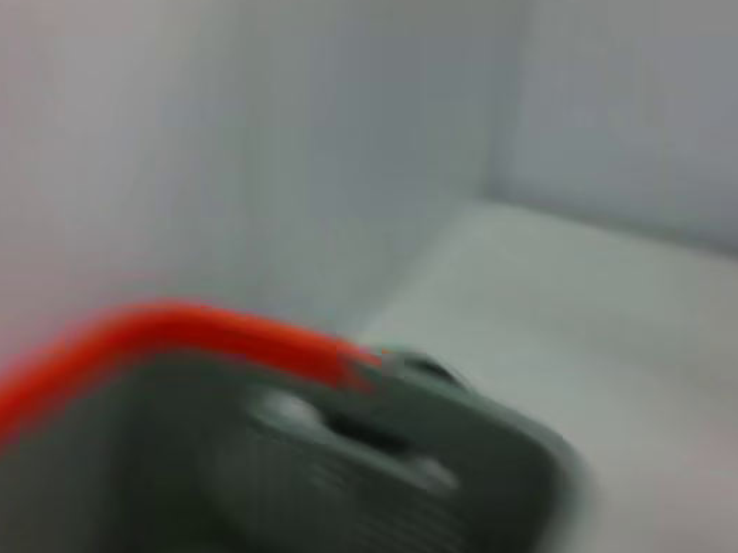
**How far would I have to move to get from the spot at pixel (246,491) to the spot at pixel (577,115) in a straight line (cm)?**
51.3 centimetres

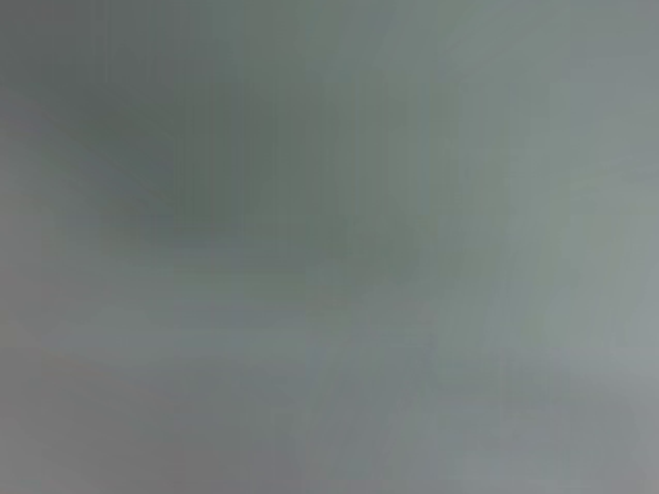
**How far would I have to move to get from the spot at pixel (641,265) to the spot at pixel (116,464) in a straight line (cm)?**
9.5 centimetres

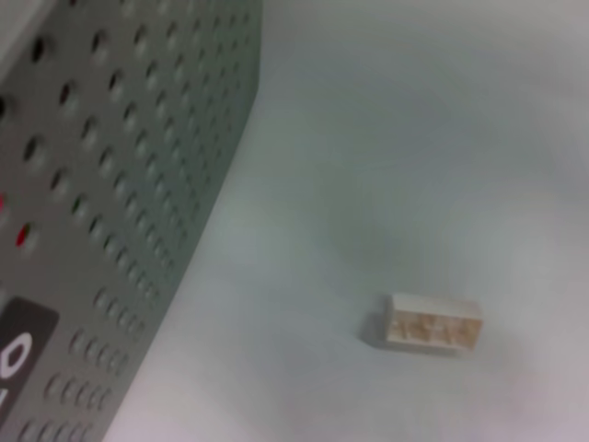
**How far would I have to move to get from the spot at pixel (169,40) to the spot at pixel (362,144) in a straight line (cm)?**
12.5 centimetres

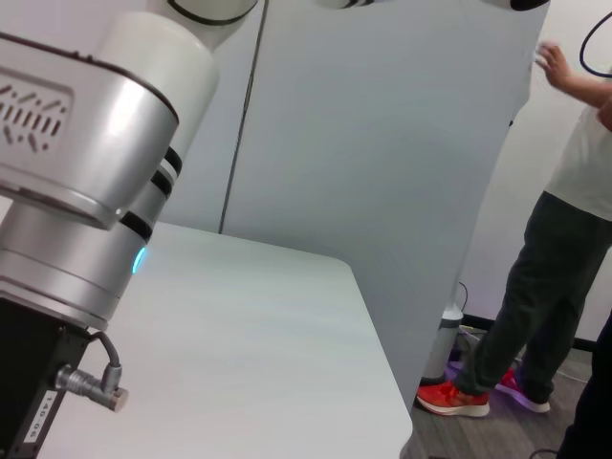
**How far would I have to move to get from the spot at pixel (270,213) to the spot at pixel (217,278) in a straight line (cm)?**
20.4 centimetres

